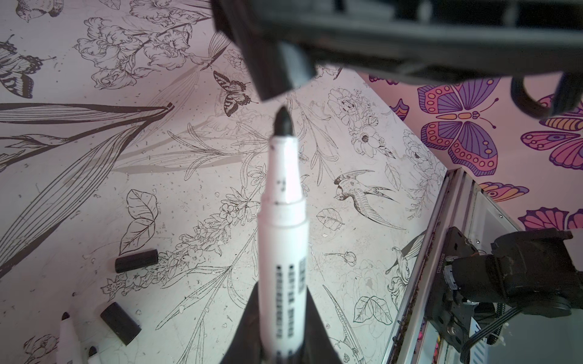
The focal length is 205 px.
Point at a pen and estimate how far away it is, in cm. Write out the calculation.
Pixel: (282, 220)
Opposite edges: (257, 236), (309, 236)
Size in pixels = 309 − 257 = 52 px
Physical size ≈ 1.5 cm
Distance = focal length × physical size ÷ size in pixels = 205 × 1.5 ÷ 52 = 5.9 cm
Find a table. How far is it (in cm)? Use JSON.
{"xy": [79, 195], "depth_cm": 21.3}
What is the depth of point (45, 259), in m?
0.18
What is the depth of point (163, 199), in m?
0.24
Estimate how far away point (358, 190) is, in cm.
36.9
